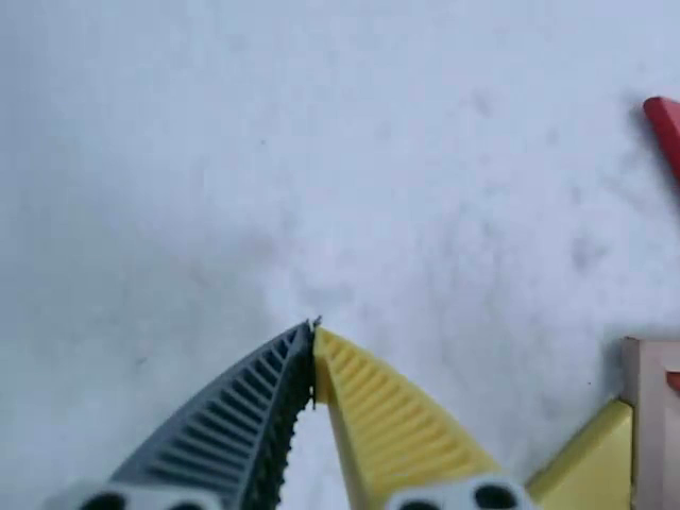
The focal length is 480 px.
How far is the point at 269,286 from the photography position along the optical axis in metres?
0.17

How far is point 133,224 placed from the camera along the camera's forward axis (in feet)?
0.54

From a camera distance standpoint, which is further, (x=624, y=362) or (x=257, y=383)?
(x=624, y=362)

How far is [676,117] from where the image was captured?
16.5cm

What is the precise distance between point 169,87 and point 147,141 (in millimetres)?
21

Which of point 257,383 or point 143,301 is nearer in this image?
point 257,383

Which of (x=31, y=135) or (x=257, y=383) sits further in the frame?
(x=31, y=135)

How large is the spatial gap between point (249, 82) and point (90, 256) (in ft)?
0.27

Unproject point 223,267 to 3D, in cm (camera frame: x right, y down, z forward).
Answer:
(-4.0, 0.4, 16.6)

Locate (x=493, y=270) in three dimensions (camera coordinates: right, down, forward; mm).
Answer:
(54, 5, 169)

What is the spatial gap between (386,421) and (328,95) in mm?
119

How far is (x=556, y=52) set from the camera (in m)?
0.17

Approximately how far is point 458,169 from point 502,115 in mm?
25

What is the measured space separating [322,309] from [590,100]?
0.12 metres

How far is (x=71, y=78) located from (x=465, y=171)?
143mm

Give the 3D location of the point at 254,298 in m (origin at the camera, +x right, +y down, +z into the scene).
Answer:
(-0.029, 0.015, 0.165)

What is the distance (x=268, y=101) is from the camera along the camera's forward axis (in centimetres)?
17.0

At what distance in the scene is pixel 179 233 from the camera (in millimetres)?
166

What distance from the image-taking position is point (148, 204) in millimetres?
167

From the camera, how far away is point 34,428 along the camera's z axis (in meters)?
0.16

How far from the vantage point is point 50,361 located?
0.531ft
